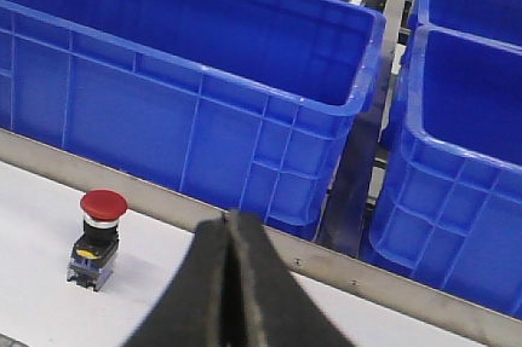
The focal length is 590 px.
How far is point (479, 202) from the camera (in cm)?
51.8
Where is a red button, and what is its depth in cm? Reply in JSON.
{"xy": [104, 204], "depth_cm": 48.9}
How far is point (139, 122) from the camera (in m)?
0.60
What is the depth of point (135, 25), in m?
0.90
